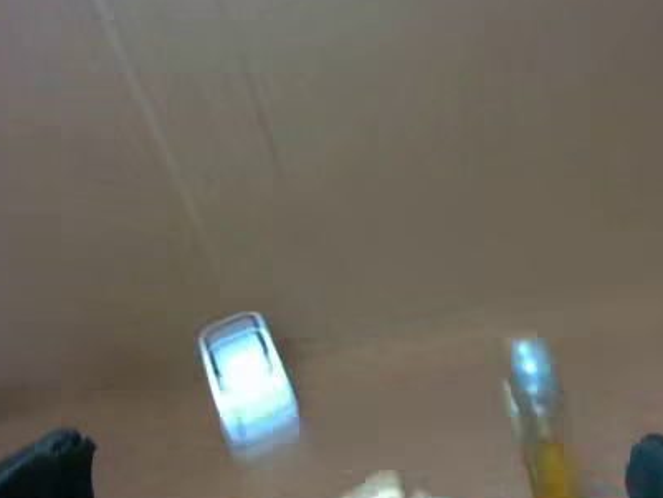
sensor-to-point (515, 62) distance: 23.2 inches
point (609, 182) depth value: 24.7 inches
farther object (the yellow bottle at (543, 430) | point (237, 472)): Point (237, 472)
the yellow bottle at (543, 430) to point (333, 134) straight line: 16.4 inches
